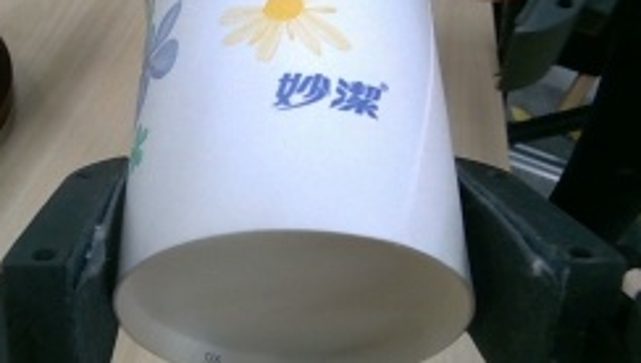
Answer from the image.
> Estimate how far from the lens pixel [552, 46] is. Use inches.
4.9
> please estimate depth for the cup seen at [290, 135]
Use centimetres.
6.7
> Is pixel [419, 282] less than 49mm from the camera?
No.
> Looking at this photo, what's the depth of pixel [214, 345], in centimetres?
9.0
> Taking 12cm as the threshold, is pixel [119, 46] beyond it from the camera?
Yes.
